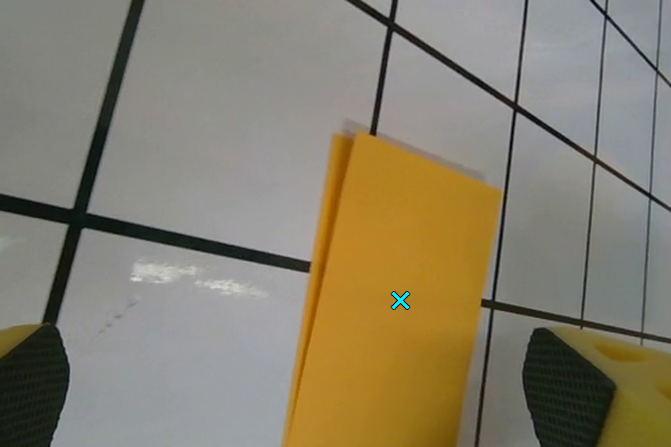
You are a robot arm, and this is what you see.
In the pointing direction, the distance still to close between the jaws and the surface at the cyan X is 9.4 cm.
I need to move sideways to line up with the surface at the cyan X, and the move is 4.2 cm to the right.
